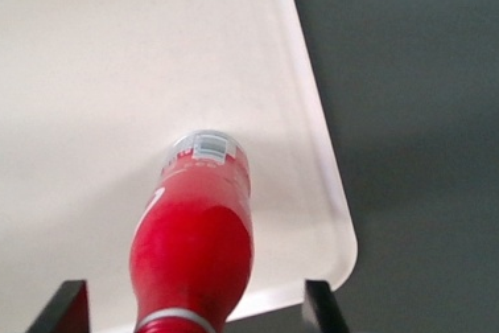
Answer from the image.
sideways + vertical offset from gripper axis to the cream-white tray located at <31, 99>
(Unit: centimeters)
10.3 centimeters left; 5.0 centimeters up
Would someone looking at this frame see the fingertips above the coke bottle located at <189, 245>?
no
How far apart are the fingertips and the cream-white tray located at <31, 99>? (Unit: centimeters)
around 18.9 centimeters
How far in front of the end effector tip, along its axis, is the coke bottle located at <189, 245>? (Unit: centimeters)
around 1.7 centimeters
